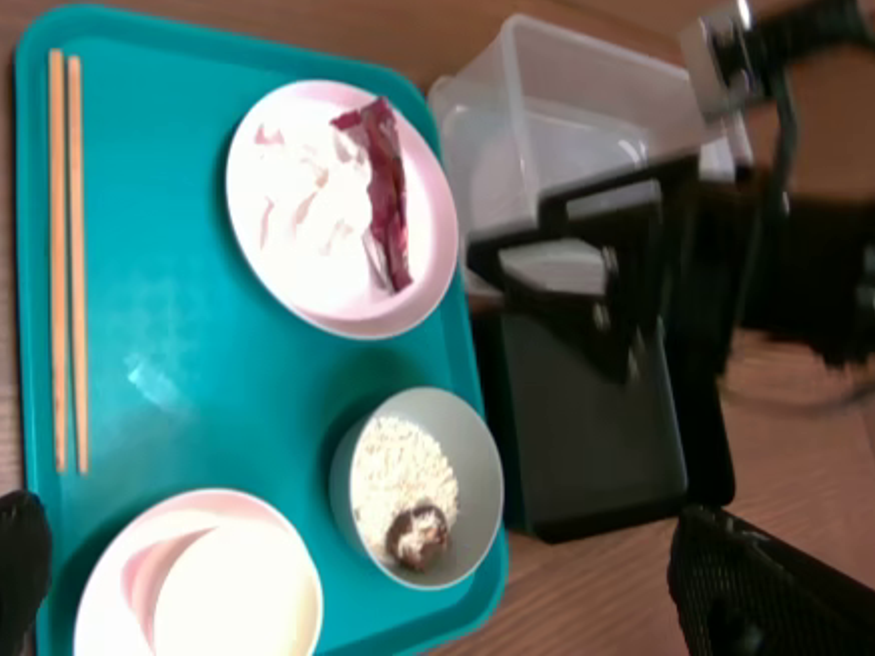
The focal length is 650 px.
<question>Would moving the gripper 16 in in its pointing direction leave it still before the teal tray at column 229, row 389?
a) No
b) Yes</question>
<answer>a</answer>
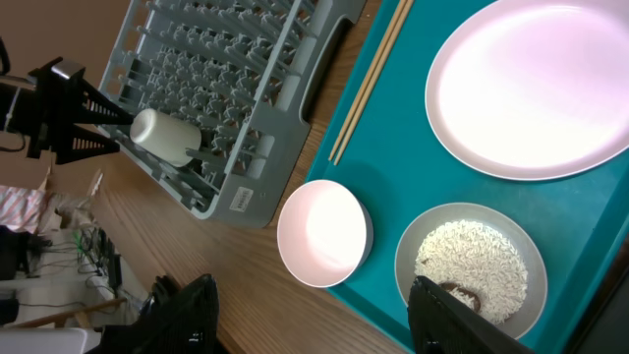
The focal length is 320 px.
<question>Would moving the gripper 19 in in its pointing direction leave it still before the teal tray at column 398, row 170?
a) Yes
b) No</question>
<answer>b</answer>
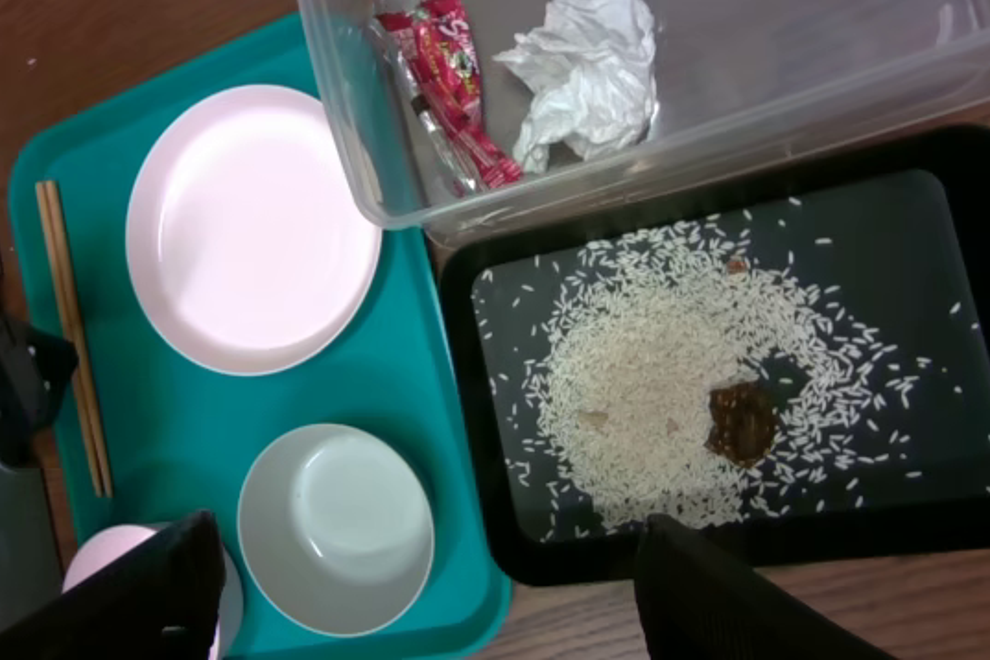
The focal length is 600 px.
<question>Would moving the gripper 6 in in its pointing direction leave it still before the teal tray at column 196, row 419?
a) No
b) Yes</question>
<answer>b</answer>
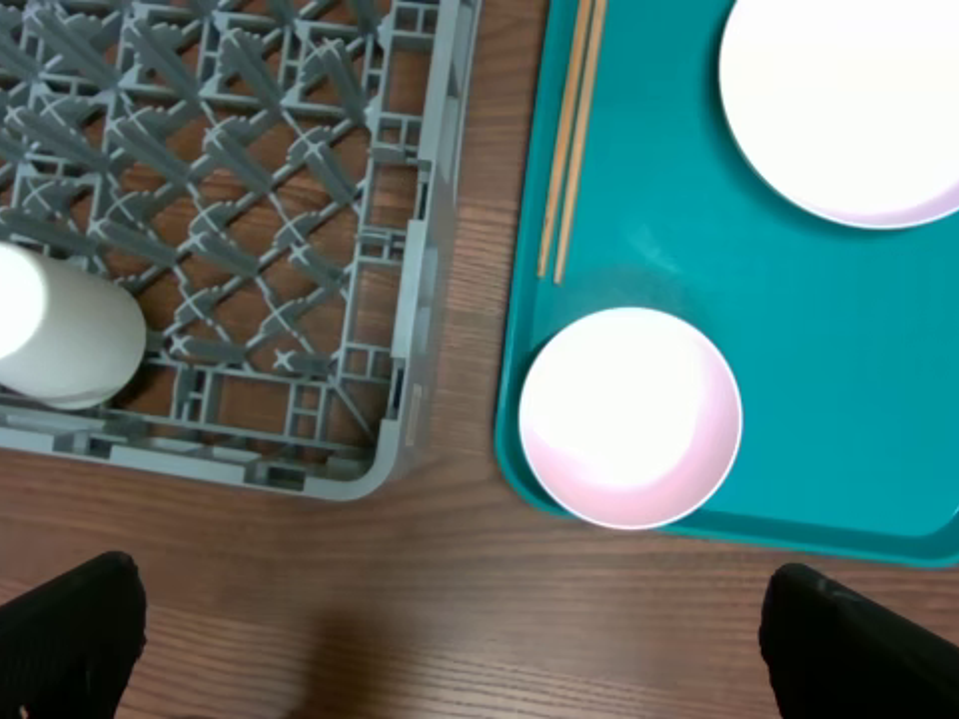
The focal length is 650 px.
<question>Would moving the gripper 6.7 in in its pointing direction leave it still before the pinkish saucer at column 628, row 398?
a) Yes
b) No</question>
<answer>a</answer>
